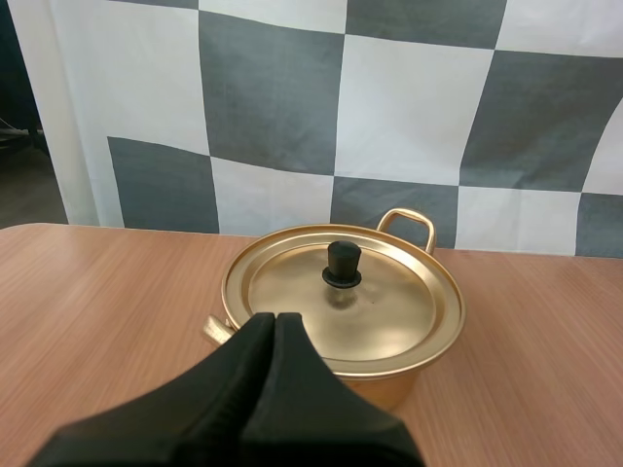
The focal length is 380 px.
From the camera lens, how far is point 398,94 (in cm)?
42.3

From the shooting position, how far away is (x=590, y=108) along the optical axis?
41.7 cm

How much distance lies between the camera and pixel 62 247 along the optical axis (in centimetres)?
41.3

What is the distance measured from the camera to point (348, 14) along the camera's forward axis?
399 mm

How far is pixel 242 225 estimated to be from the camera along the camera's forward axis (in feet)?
1.670

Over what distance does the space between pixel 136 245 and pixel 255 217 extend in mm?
146

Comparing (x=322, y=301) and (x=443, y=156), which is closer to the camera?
(x=322, y=301)

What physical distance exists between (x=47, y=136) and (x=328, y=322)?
45.9cm

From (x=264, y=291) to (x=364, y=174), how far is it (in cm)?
23.6

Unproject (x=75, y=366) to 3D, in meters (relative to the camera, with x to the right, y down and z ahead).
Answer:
(-0.180, 0.099, 0.278)

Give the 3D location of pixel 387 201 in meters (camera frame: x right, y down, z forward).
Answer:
(0.084, -0.038, 0.462)

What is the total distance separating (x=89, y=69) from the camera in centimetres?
44.4

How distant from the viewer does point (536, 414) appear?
26.8 centimetres

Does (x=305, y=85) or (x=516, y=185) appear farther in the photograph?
(x=516, y=185)

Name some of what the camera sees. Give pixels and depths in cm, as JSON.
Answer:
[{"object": "pot", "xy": [344, 309], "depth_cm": 24.3}]

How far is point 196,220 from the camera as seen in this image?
52.7 centimetres

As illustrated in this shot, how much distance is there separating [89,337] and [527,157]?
49.2cm
